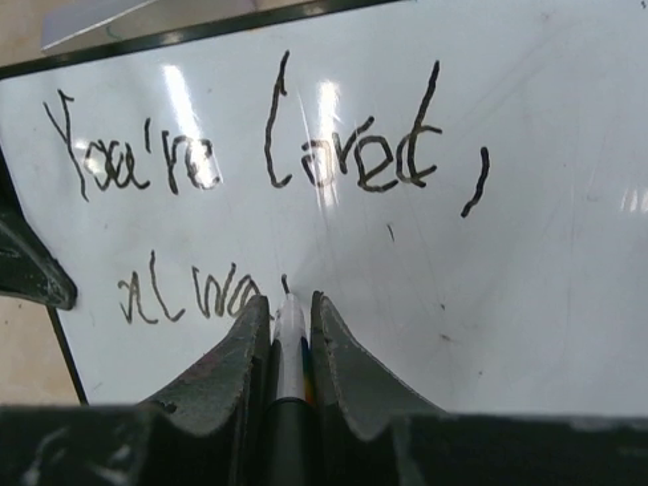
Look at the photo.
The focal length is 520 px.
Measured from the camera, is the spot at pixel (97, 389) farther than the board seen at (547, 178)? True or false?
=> True
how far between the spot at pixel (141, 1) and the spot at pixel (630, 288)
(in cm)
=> 35.7 cm
